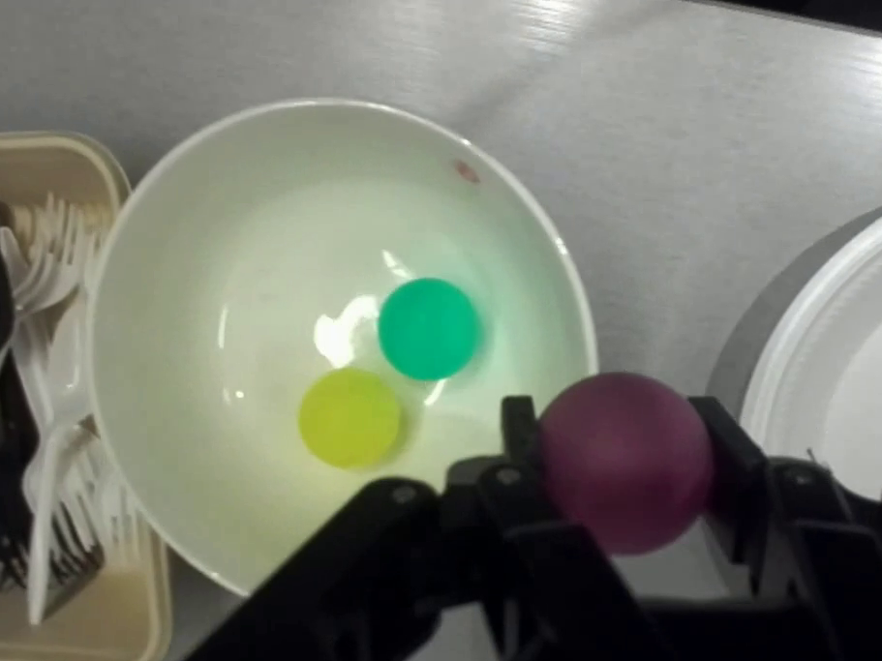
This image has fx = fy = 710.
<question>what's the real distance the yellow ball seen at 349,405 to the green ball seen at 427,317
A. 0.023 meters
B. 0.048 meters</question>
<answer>B. 0.048 meters</answer>
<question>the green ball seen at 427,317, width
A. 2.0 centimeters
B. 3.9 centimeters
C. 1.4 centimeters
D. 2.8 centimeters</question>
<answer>B. 3.9 centimeters</answer>
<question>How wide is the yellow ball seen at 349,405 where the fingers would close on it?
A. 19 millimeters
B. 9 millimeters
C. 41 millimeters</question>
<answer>C. 41 millimeters</answer>
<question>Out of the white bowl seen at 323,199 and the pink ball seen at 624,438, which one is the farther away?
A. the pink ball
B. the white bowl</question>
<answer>B. the white bowl</answer>
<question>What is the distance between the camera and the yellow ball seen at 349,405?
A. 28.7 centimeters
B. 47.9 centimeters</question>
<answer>A. 28.7 centimeters</answer>
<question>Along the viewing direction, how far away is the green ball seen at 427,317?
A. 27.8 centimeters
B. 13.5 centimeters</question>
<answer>A. 27.8 centimeters</answer>
